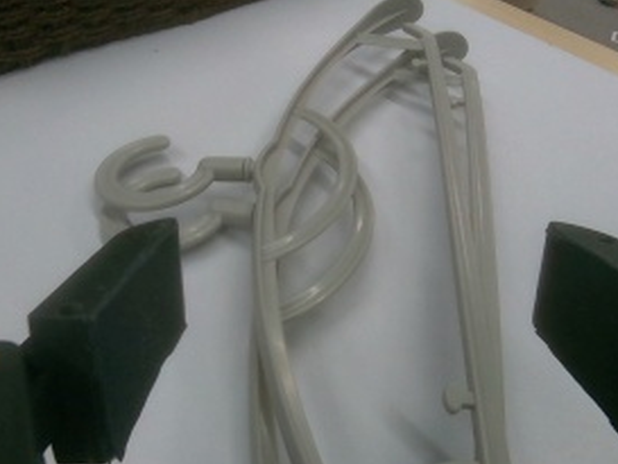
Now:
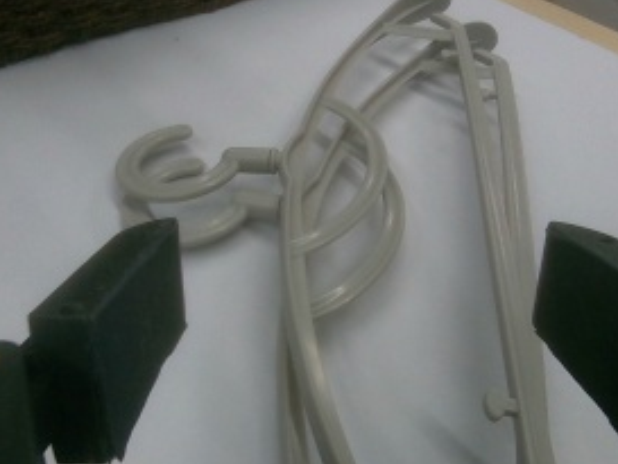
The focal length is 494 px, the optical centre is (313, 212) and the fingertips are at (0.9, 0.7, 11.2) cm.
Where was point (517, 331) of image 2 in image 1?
[476, 328]
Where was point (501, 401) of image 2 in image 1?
[460, 395]
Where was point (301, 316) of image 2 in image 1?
[270, 319]
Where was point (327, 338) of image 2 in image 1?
[297, 339]
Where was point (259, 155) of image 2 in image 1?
[233, 164]
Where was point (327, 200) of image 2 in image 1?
[300, 205]
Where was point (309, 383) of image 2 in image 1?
[277, 384]
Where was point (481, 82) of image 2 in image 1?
[449, 90]
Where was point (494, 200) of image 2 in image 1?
[459, 203]
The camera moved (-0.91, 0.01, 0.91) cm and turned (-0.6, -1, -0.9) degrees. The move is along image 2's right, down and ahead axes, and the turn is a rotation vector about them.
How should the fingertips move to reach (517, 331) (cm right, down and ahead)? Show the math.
Same point in image 1: (476, 328)
Lens distortion: small
Without the rotation = (476, 328) rotated by (0.6, 1, 0.9) degrees = (483, 326)
Shift in x = 483 - 517 = -34 px
Pixels from centre = 483 - 313 = 170 px
Depth = (focal length · move right - pixels from centre · move ahead) / shift = (494 · (-0.91) - 170 · 0.91) / (-34) = (-449.54 - 154.7) / (-34) = -604.24 / (-34) = 17.8 cm
Right of the camera = (x - centre x) · depth / focal length = (517 - 313) · 17.8 / 494 = 7.4 cm
Down from the camera = (y - centre y) · depth / focal length = (331 - 212) · 17.8 / 494 = 4.3 cm
Offset = (right, down, depth) - fingertips = (7.4, 4.3, 17.8) - (0.9, 0.7, 11.2) = (6.5, 3.6, 6.6) cm
Between the fingers? no
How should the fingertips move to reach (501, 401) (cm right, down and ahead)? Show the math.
Same point in image 1: (460, 395)
Lens distortion: small
Without the rotation = (460, 395) rotated by (0.6, 1, 0.9) degrees = (466, 392)
Shift in x = 466 - 501 = -35 px
Pixels from centre = 466 - 313 = 153 px
Depth = (focal length · move right - pixels from centre · move ahead) / shift = (494 · (-0.91) - 153 · 0.91) / (-35) = (-449.54 - 139.23) / (-35) = -588.77 / (-35) = 16.8 cm
Right of the camera = (x - centre x) · depth / focal length = (501 - 313) · 16.8 / 494 = 6.4 cm
Down from the camera = (y - centre y) · depth / focal length = (401 - 212) · 16.8 / 494 = 6.4 cm
Offset = (right, down, depth) - fingertips = (6.4, 6.4, 16.8) - (0.9, 0.7, 11.2) = (5.5, 5.7, 5.6) cm
Between the fingers? no
